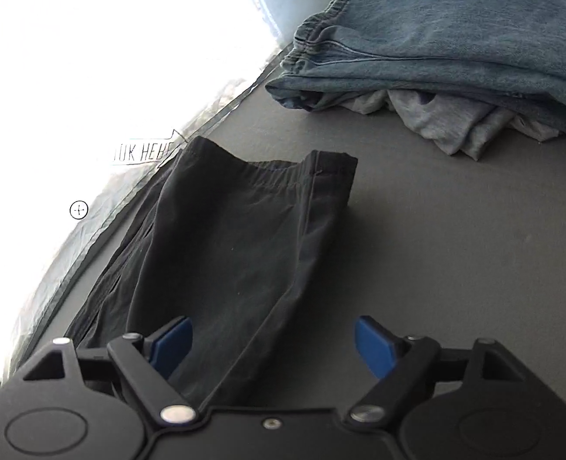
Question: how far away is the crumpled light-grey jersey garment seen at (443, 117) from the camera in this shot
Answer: Estimated at 19.5 cm.

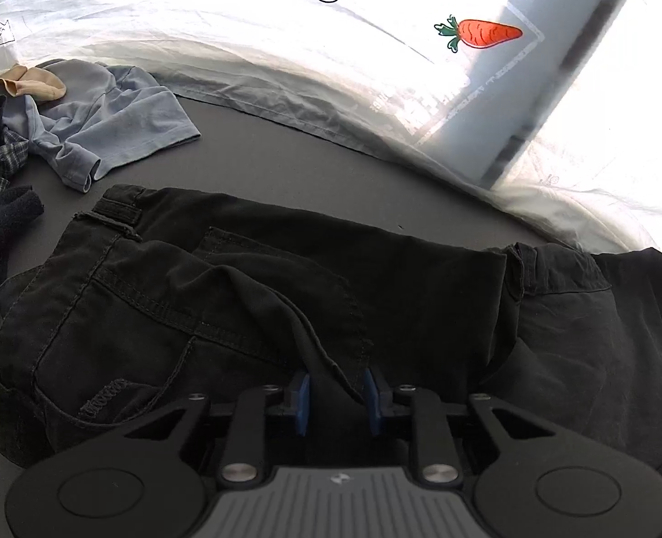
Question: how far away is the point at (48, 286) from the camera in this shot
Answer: Estimated at 15.8 cm.

